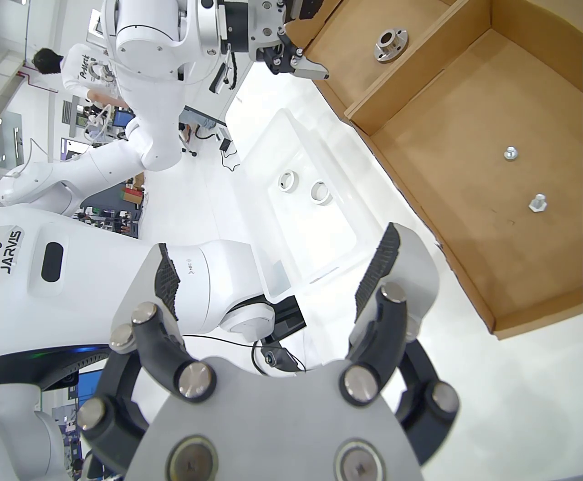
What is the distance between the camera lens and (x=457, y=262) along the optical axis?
251mm

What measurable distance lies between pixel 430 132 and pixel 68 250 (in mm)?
583

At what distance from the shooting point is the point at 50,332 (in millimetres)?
287

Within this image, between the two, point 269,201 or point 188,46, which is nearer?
point 188,46

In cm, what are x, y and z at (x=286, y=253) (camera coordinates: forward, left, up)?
(48.3, -1.0, -4.5)

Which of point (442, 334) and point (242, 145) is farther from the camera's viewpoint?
point (242, 145)

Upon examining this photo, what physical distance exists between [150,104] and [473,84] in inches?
18.63

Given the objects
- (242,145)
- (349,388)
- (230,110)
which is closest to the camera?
(349,388)

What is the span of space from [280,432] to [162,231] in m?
3.799

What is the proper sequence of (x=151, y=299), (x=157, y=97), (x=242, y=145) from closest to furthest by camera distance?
(x=151, y=299)
(x=157, y=97)
(x=242, y=145)

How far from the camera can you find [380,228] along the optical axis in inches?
13.27

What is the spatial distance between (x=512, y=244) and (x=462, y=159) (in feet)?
0.382

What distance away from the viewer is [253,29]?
0.867 ft

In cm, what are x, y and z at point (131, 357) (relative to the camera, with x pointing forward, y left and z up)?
(7.2, 5.1, -4.2)

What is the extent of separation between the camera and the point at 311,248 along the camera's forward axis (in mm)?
433

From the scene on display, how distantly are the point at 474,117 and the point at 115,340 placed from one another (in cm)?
39.8

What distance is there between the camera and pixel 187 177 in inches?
113.09

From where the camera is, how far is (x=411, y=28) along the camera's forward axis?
0.318 meters

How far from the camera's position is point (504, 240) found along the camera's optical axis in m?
0.226

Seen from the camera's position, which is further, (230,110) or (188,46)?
(230,110)

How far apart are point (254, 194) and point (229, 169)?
1709 mm

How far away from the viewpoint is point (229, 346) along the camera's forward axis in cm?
170.5

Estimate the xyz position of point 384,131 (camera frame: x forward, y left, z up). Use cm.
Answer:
(34.0, -16.6, 16.2)
